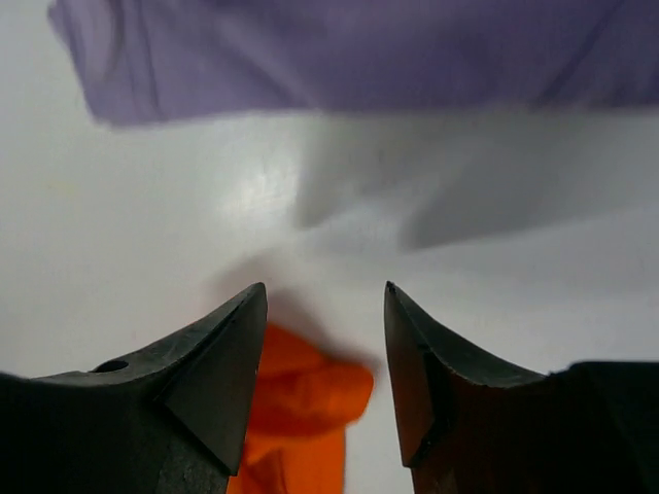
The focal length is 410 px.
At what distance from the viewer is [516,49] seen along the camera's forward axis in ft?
0.362

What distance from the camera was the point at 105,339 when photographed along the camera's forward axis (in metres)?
0.228

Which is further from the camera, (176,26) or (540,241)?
(540,241)

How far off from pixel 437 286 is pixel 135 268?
0.138 m

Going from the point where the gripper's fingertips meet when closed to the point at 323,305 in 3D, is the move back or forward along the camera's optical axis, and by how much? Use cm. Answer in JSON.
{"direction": "forward", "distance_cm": 3.4}

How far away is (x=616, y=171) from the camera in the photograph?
4.97 inches

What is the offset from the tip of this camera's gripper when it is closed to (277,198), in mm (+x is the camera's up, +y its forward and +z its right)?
(36, 3, -17)

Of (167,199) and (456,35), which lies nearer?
(456,35)

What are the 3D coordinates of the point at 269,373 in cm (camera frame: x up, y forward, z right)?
(-6.0, 18.8, -3.2)

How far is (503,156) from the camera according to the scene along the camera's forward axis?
129 mm

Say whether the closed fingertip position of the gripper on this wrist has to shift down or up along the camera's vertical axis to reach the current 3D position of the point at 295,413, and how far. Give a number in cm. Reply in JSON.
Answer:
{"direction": "down", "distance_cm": 6.1}

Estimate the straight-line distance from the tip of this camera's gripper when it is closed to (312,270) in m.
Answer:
0.024

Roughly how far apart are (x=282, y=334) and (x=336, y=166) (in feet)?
0.315

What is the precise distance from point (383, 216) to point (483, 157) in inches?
1.58

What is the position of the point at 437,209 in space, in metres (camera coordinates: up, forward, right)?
(0.013, 0.145, 0.035)

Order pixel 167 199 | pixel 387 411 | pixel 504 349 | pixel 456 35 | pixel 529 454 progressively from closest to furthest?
pixel 529 454 < pixel 456 35 < pixel 167 199 < pixel 504 349 < pixel 387 411

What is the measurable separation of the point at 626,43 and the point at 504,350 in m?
0.127

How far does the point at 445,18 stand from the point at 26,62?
0.137 metres

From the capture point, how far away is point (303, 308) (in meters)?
0.187

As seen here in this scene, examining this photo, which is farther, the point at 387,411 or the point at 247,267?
the point at 387,411

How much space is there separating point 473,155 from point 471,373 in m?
0.081

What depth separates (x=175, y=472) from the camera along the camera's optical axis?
7.3 cm

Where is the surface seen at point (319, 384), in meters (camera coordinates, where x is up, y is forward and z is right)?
(-0.067, 0.194, -0.009)

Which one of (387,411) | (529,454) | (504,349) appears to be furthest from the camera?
(387,411)

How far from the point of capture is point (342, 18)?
11.2 cm

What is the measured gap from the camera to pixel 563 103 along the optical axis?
0.117m

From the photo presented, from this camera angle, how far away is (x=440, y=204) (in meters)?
0.143
